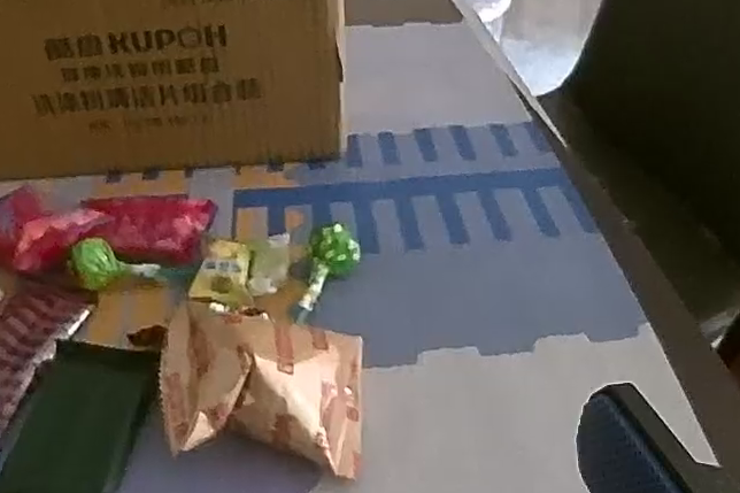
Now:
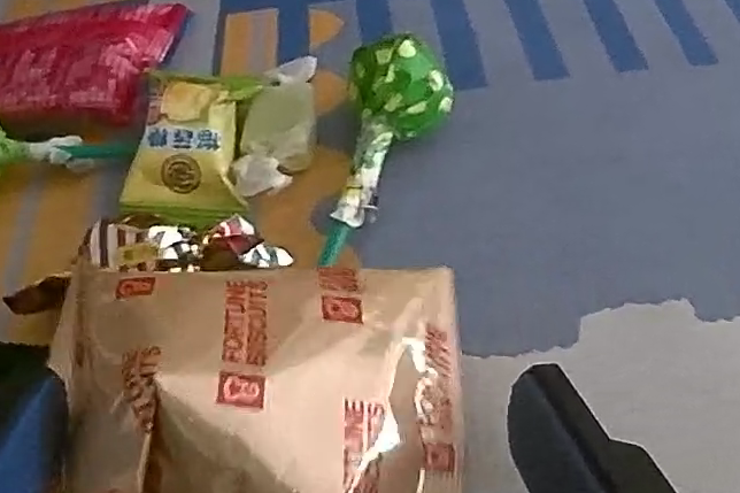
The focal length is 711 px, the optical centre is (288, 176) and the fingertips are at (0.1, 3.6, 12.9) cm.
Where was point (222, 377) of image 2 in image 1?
[278, 360]
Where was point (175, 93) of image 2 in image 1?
[219, 245]
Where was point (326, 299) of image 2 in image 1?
[311, 338]
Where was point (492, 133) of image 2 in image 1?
[381, 275]
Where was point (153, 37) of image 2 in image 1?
[199, 216]
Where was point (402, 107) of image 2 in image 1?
[334, 256]
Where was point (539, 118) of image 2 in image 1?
[406, 268]
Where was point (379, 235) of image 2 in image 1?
[321, 315]
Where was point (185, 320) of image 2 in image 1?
[259, 335]
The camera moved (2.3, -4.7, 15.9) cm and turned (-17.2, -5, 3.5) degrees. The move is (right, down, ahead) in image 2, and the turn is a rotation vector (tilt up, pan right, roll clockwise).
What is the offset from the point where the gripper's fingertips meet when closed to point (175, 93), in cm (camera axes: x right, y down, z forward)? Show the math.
Match in image 1: (219, 245)
Lens distortion: small
Without the rotation = (219, 245) rotated by (17.2, 5, -3.5) degrees = (279, 32)
Disparity in x = 279 − 175 = 104 px
Pixels from centre = 279 − 288 = -9 px
Depth = (focal length × move right − pixels from centre × move ahead) ÷ disparity = (711 × 2.3 − (-9) × 15.9) ÷ 104 = (1635.3 − (-143.1)) ÷ 104 = 1778.4 ÷ 104 = 17.1 cm
Right of the camera = (x − centre x) × depth ÷ focal length = (175 − 288) × 17.1 ÷ 711 = -2.7 cm
Down from the camera = (y − centre y) × depth ÷ focal length = (93 − 176) × 17.1 ÷ 711 = -2.0 cm
From the fingertips = (right, down, depth) − fingertips = (-2.7, -2.0, 17.1) − (0.1, 3.6, 12.9) = (-2.8, -5.6, 4.2) cm
If I closed now, would that point be between the fingertips? no
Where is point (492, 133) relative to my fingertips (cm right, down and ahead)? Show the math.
Match in image 1: (381, 275)
Lens distortion: small
Without the rotation = (381, 275) rotated by (17.2, 5, -3.5) degrees = (445, 52)
Disparity in y = 52 − 133 = -81 px
Pixels from centre = 52 − 176 = -124 px
Depth = (focal length × move down − pixels from centre × move ahead) ÷ disparity = (711 × (-4.7) − (-124) × 15.9) ÷ (-81) = (-3341.7 − (-1971.6)) ÷ (-81) = -1370.1 ÷ (-81) = 16.9 cm
Right of the camera ≈ 5.0 cm
Down from the camera ≈ -1.1 cm
From the fingertips = (right, down, depth) − fingertips = (5.0, -1.1, 16.9) − (0.1, 3.6, 12.9) = (4.9, -4.7, 4.0) cm
If I closed now, would that point be between the fingertips? no
